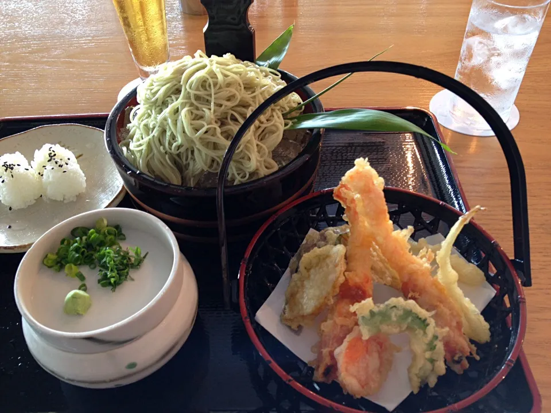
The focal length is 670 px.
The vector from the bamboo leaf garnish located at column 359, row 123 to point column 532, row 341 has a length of 187 mm.
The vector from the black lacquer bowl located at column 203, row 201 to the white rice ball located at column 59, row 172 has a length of 141 mm.
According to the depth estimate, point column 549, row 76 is 677 mm from the camera.
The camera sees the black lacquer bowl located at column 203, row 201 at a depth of 445 mm.
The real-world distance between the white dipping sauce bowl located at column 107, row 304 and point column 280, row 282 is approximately 115 mm.
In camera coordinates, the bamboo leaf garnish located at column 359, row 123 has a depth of 468 mm.
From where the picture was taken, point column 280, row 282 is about 453 mm away.
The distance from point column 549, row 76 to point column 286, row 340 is 427 mm.
